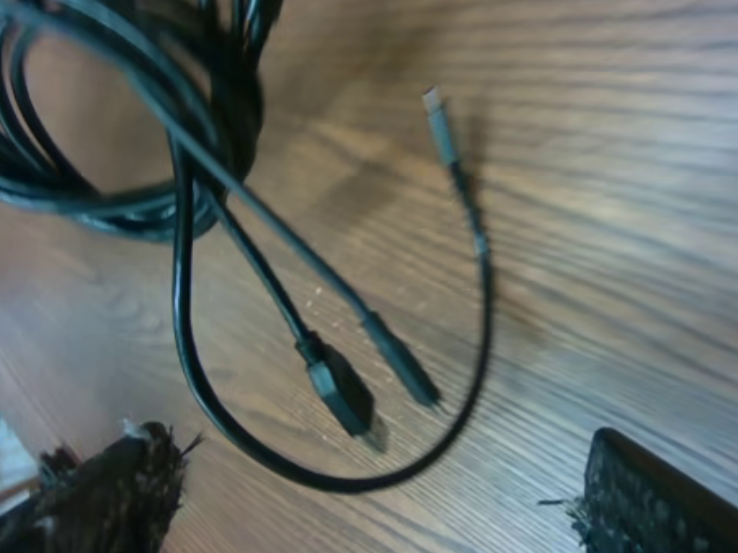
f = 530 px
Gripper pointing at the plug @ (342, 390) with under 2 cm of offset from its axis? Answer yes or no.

no

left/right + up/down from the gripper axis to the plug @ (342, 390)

left: 1.6 cm, down: 3.8 cm

